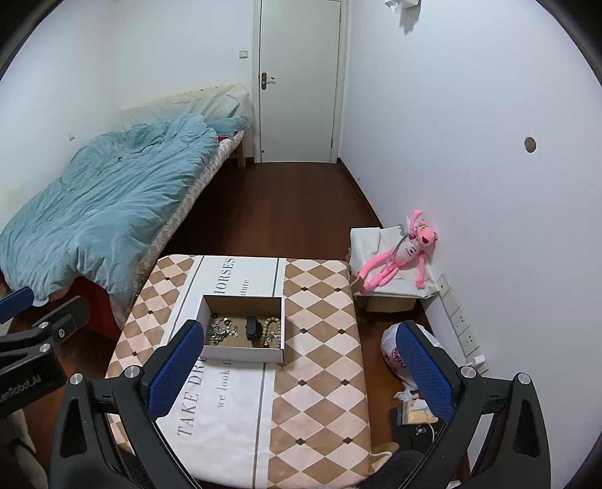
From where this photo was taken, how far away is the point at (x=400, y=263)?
Close to 97.0 centimeters.
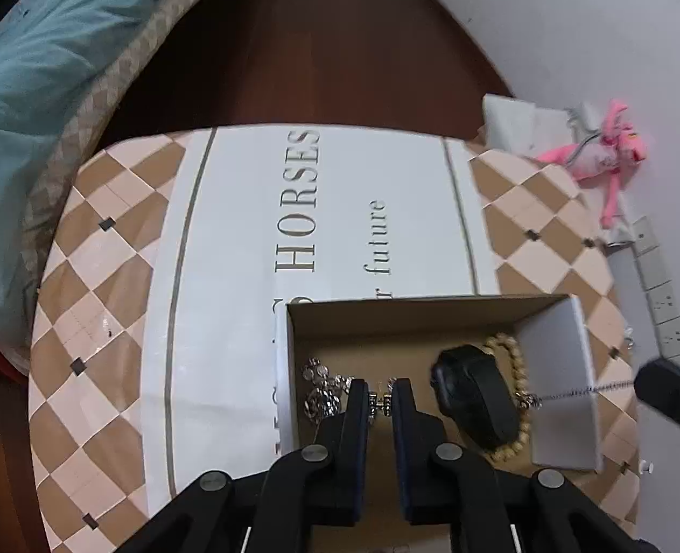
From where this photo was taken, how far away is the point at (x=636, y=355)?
Close to 56.7 centimeters.
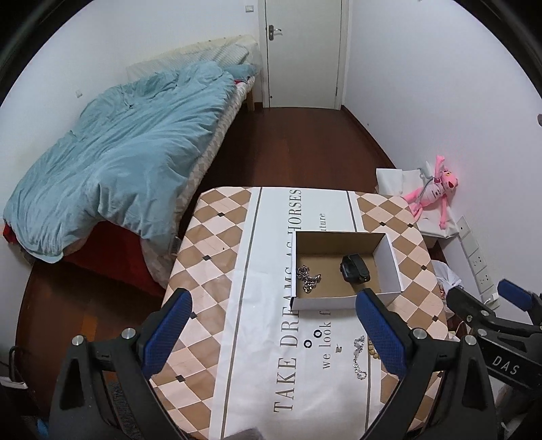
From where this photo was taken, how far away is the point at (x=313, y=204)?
Close to 48.9 centimeters.
